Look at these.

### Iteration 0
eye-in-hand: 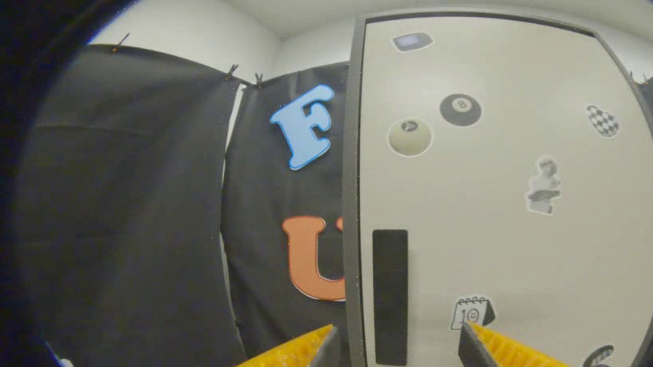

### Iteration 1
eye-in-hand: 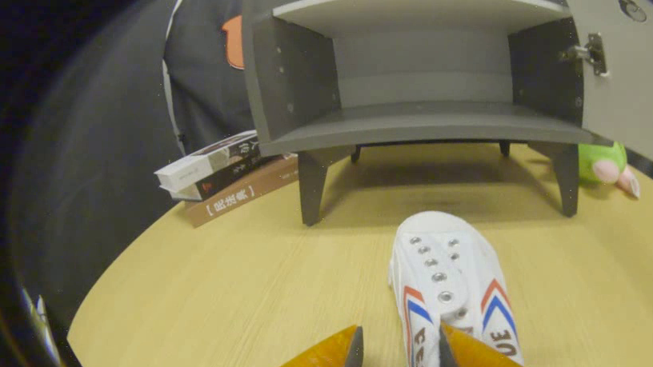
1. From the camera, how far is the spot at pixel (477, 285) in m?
The distance between the lens and the spot at pixel (477, 285) is 0.133 meters.
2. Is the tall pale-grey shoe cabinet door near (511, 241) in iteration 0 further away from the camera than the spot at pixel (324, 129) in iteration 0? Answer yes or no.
no
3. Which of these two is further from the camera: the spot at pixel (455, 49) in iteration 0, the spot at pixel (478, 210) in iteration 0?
Of the spot at pixel (455, 49) in iteration 0 and the spot at pixel (478, 210) in iteration 0, the camera is farther from the spot at pixel (455, 49) in iteration 0.
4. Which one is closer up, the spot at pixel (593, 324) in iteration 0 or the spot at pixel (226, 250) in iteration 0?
Depth-wise, of the spot at pixel (593, 324) in iteration 0 and the spot at pixel (226, 250) in iteration 0, the nearer is the spot at pixel (593, 324) in iteration 0.
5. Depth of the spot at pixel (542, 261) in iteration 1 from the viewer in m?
Looking through the camera, the spot at pixel (542, 261) in iteration 1 is about 0.177 meters away.
